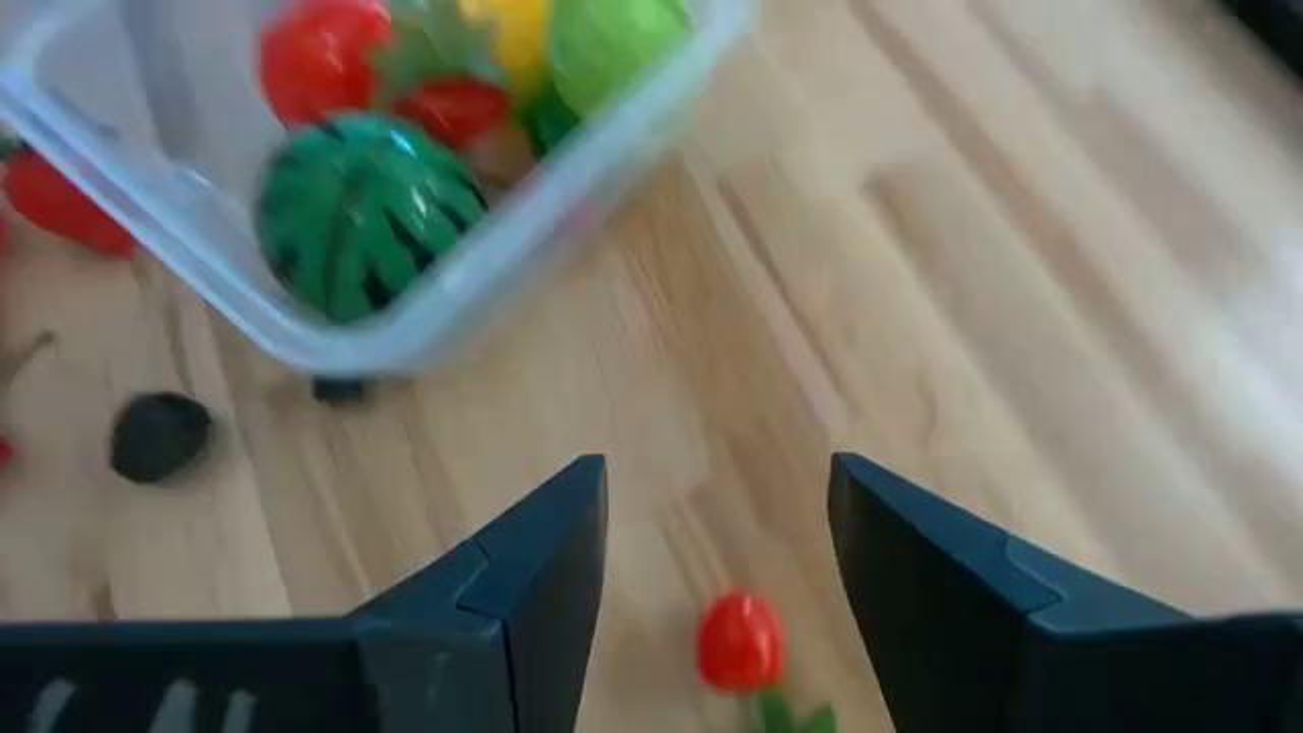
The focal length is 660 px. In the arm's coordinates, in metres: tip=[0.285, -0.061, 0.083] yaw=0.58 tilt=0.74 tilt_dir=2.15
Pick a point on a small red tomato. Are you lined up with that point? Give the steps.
Small red tomato: pixel (740, 634)
Going straight down, the gripper lands at: (696, 549)
Offset right in the image ≈ 0.010 m
Offset up in the image ≈ -0.023 m
Image right, in the arm's axes = (cos(yaw), sin(yaw)) = (cos(0.58), sin(0.58)) = (0.836, 0.548)
Image up, in the arm's axes = (-sin(yaw), cos(yaw)) = (-0.548, 0.836)
Move = offset right × image right + offset up × image up = 0.010 × (0.836, 0.548) + (-0.023) × (-0.548, 0.836) = (0.021, -0.014) m
Target = tip + move = (0.285, -0.061) + (0.021, -0.014) = (0.306, -0.075) m
Distance to move = √(0.021² + (-0.014)²) = 0.025 m
Lined up (within 0.02 m)? 0.025 ≥ 0.02, so no
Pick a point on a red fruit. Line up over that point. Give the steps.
Red fruit: pixel (459, 108)
Going straight down, the gripper lands at: (696, 549)
Offset right in the image ≈ -0.073 m
Offset up in the image ≈ 0.126 m
Image right, in the arm's axes = (cos(yaw), sin(yaw)) = (cos(0.58), sin(0.58)) = (0.836, 0.548)
Image up, in the arm's axes = (-sin(yaw), cos(yaw)) = (-0.548, 0.836)
Move = offset right × image right + offset up × image up = -0.073 × (0.836, 0.548) + 0.126 × (-0.548, 0.836) = (-0.130, 0.065) m
Target = tip + move = (0.285, -0.061) + (-0.130, 0.065) = (0.155, 0.004) m
Distance to move = √((-0.130)² + 0.065²) = 0.145 m
Already lined up (within 0.02 m)? 0.145 ≥ 0.02, so no
